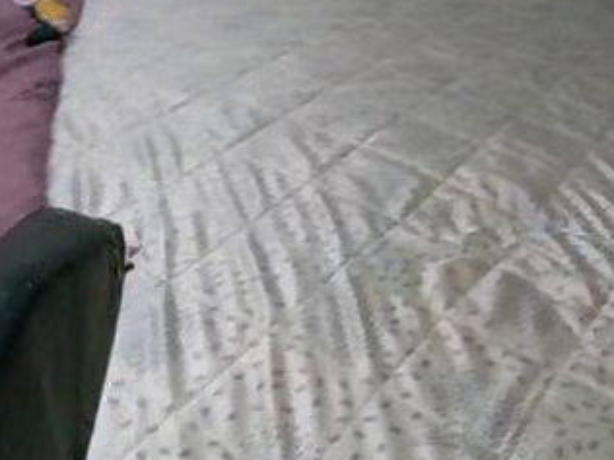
### From this vantage point, how far off is the surface at (x=529, y=86)?
A. 165.6 cm
B. 97.2 cm
C. 481.1 cm
D. 282.3 cm
B

### quick check: the surface at (x=443, y=455) or the surface at (x=391, y=51) closer to cam?
A. the surface at (x=391, y=51)
B. the surface at (x=443, y=455)
B

### Between the surface at (x=414, y=361) and the surface at (x=265, y=239), which is further from where the shot was taken?
A. the surface at (x=414, y=361)
B. the surface at (x=265, y=239)
B

